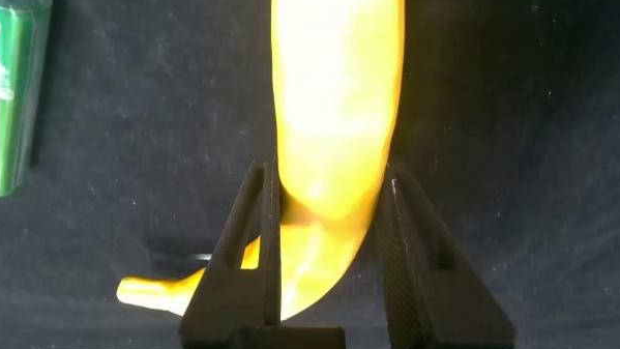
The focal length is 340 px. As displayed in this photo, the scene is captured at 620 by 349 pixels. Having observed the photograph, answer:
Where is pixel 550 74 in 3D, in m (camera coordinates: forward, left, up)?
(0.107, -0.076, 0.032)

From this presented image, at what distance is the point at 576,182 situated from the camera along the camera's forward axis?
13.2 cm

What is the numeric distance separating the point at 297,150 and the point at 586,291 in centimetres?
17.4

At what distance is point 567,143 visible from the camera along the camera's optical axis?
12.2 cm

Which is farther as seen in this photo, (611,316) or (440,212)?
(611,316)

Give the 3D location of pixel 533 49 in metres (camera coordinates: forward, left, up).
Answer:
(0.103, -0.068, 0.038)

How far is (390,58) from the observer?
85mm

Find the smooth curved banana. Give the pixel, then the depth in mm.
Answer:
(333, 123), 92 mm

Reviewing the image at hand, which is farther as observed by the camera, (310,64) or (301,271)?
(301,271)

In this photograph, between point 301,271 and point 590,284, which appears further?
point 590,284

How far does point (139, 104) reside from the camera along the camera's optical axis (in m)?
0.116

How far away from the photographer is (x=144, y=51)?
4.10 inches

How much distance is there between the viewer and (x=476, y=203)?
140mm

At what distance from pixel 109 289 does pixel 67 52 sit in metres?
0.139

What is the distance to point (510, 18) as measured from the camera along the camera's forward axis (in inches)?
3.88

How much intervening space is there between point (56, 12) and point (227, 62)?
0.052 metres

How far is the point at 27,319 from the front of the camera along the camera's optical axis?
214 mm

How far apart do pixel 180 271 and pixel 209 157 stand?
0.081 meters
